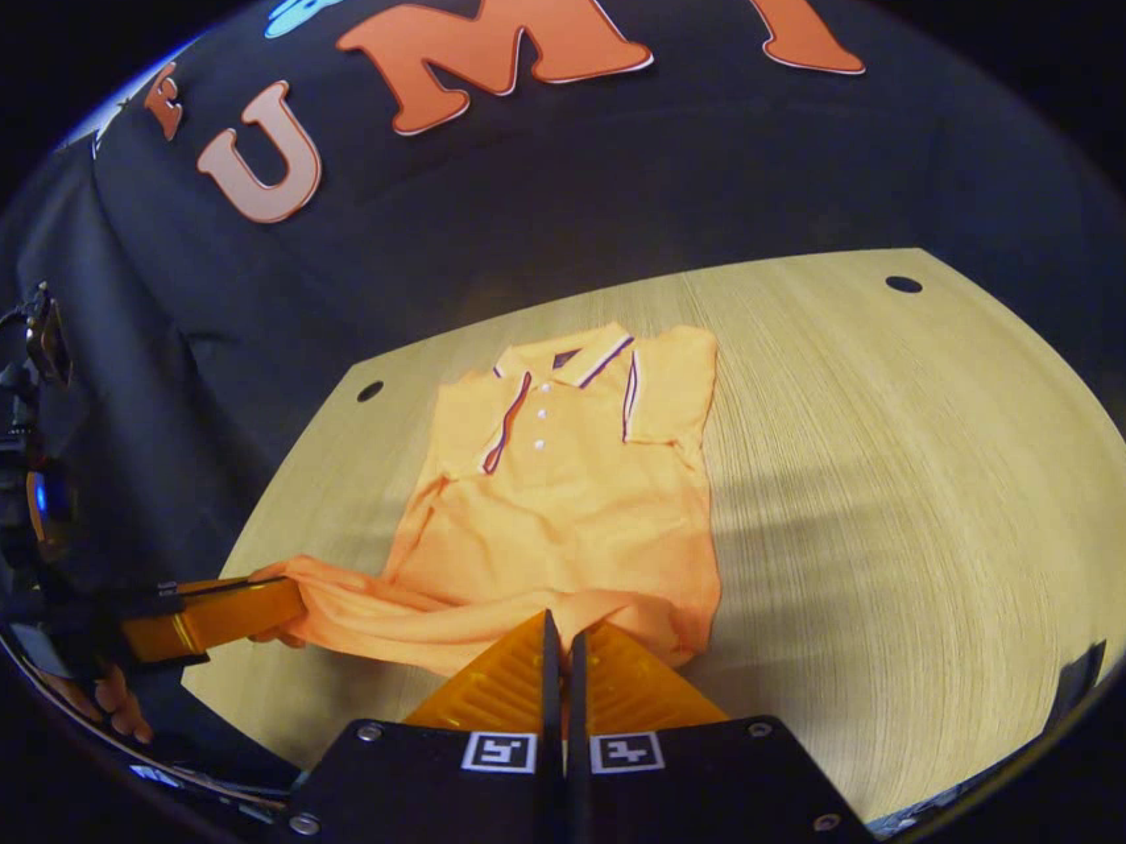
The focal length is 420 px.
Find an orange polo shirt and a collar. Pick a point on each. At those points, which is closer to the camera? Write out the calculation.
Orange polo shirt: at (557, 521), depth ≈ 31.0 cm
Collar: at (528, 359), depth ≈ 52.3 cm
Compare the depths: 31.0 < 52.3
Answer: orange polo shirt
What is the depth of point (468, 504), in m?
0.350
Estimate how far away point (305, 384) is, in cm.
75.4
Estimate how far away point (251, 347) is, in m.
0.654
